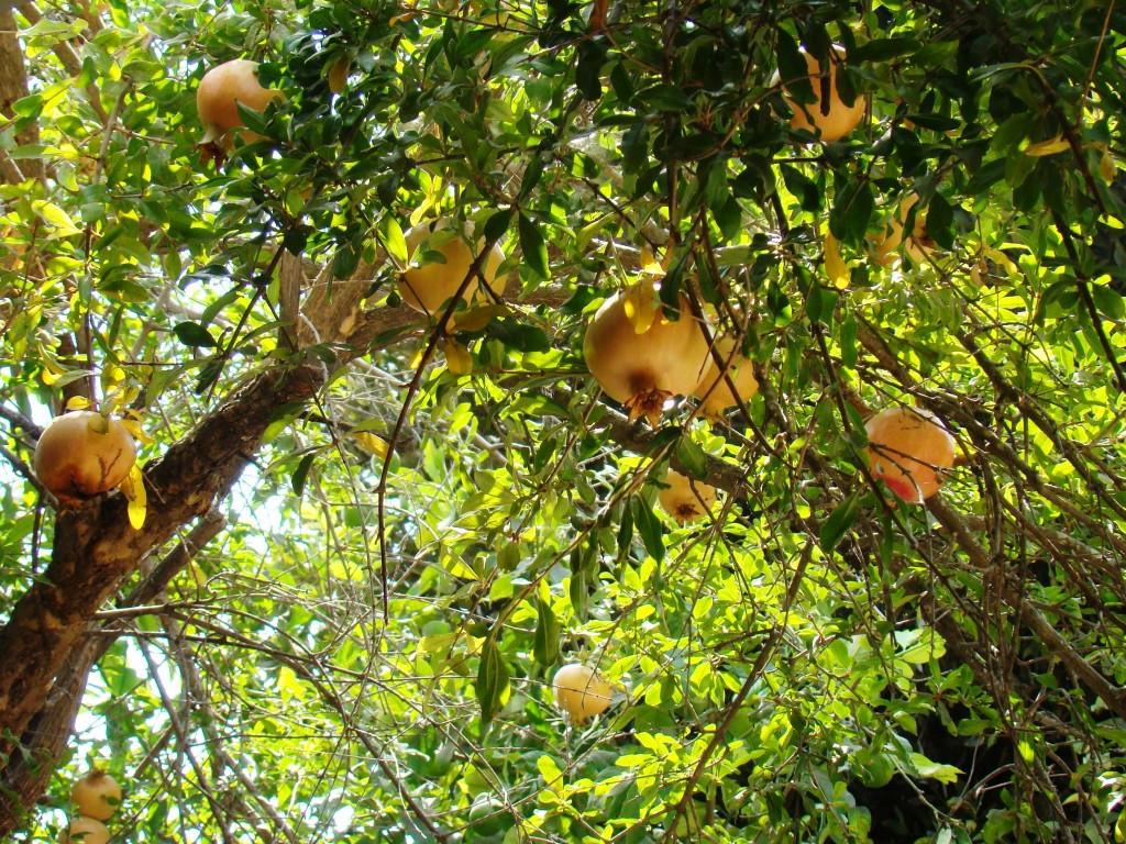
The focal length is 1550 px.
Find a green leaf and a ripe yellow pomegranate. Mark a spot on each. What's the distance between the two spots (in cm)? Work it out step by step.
Green leaf: at (490, 681), depth ≈ 103.0 cm
Ripe yellow pomegranate: at (644, 352), depth ≈ 105.4 cm
Difference in the image plane ≈ 24.3 cm
Depth difference = 105.4 - 103.0 = 2.4 cm
Distance = √(difference in the image plane² + depth difference²) = √(24.3² + 2.4²) = 24.4 cm
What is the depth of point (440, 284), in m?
1.150
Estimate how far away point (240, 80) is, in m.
1.274
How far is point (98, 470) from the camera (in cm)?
132.8
